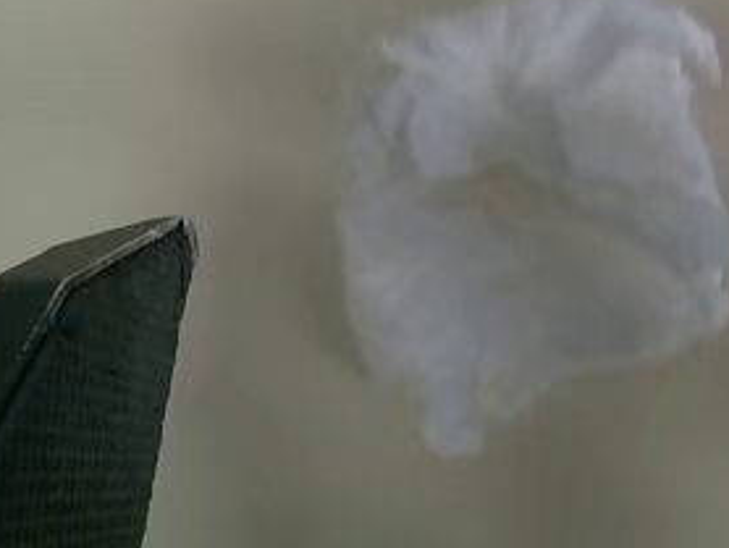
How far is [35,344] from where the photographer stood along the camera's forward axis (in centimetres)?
7.2

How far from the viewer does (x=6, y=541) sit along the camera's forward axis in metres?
0.067

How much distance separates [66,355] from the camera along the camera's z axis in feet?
0.245

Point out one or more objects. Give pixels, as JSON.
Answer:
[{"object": "crumpled white tissue wad", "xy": [531, 200]}]

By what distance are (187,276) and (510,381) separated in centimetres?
4.6

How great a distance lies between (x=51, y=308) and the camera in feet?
0.245

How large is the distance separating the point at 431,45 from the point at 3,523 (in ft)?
0.251

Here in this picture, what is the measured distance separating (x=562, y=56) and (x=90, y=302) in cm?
6.6

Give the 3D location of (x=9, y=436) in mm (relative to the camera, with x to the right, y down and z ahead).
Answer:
(-22, 10, 67)

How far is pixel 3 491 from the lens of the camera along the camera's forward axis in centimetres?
6.7

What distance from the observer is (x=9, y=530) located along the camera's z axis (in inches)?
2.66

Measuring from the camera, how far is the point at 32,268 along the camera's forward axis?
81 millimetres

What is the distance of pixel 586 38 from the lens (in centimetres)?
12.0

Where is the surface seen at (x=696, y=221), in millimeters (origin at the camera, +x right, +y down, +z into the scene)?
(40, -6, 123)

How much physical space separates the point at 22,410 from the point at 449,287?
71 millimetres
